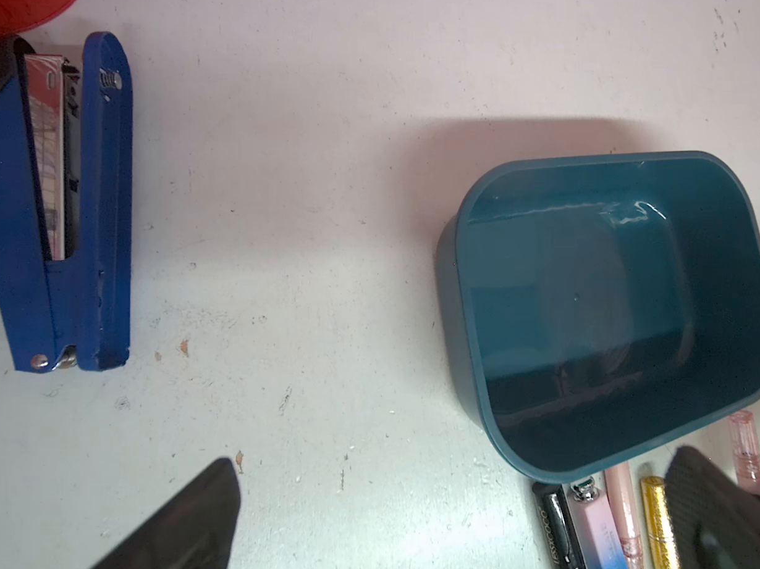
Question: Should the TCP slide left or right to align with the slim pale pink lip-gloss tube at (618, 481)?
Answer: right

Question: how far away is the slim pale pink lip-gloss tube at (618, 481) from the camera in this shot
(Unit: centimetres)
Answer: 29

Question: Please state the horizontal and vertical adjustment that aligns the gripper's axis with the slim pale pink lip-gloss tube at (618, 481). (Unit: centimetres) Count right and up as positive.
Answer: 13, -18

